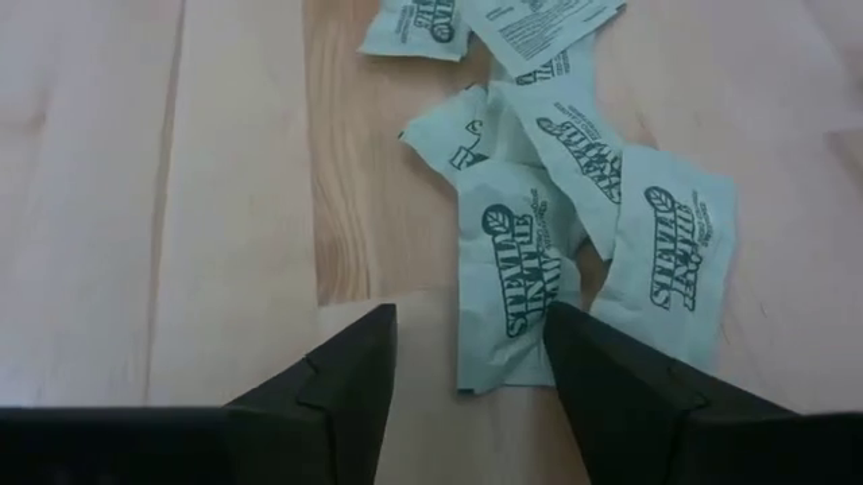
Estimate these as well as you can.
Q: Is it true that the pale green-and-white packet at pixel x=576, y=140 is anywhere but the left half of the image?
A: Yes.
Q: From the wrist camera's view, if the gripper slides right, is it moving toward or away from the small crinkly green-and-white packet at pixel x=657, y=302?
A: Toward.
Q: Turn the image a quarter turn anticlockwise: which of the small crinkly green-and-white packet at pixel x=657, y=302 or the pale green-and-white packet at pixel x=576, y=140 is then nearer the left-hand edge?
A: The pale green-and-white packet.
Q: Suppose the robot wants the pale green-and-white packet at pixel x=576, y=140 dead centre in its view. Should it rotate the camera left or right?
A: Right.
